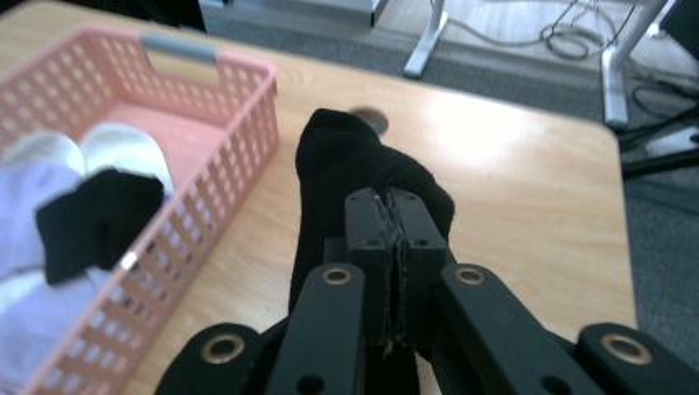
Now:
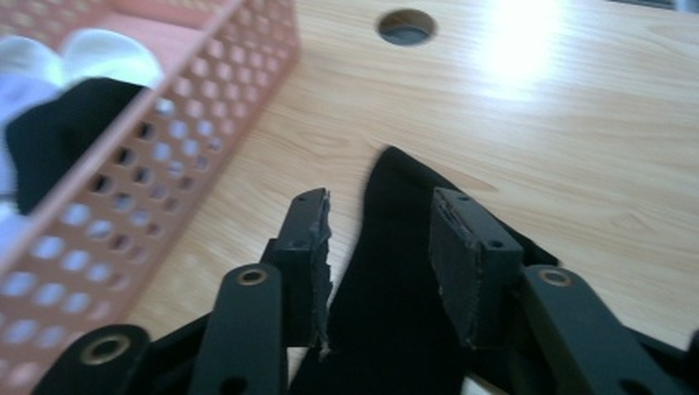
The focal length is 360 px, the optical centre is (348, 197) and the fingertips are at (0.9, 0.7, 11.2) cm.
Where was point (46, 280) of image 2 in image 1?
[93, 342]
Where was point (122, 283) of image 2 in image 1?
[137, 342]
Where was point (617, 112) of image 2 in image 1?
[519, 199]
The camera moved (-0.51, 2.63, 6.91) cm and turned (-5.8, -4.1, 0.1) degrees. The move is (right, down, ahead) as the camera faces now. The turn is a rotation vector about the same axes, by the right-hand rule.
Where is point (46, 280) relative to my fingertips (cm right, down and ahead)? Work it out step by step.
In image 1: (93, 342)
Lens distortion: small
Without the rotation = (93, 342) rotated by (5.8, 4.1, -0.1) degrees = (138, 296)
Shift in x = 138 - 46 = 92 px
Pixels from centre = 138 - 348 = -210 px
Depth = (focal length * move right - pixels from centre * move ahead) / shift = (360 * (-0.51) - (-210) * 6.91) / 92 = (-183.6 - (-1451.1)) / 92 = 1267.5 / 92 = 13.8 cm
Right of the camera ~ -11.7 cm
Down from the camera ~ 3.3 cm
Offset = (right, down, depth) - fingertips = (-11.7, 3.3, 13.8) - (0.9, 0.7, 11.2) = (-12.6, 2.6, 2.6) cm
Would the fingertips close on that exact spot? no
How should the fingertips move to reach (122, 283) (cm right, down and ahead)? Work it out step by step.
In image 1: (137, 342)
Lens distortion: small
Without the rotation = (137, 342) rotated by (5.8, 4.1, -0.1) degrees = (177, 297)
Shift in x = 177 - 122 = 55 px
Pixels from centre = 177 - 348 = -171 px
Depth = (focal length * move right - pixels from centre * move ahead) / shift = (360 * (-0.51) - (-171) * 6.91) / 55 = (-183.6 - (-1181.61)) / 55 = 998.01 / 55 = 18.1 cm
Right of the camera ~ -11.5 cm
Down from the camera ~ 4.4 cm
Offset = (right, down, depth) - fingertips = (-11.5, 4.4, 18.1) - (0.9, 0.7, 11.2) = (-12.4, 3.7, 6.9) cm
Would the fingertips close on that exact spot? no
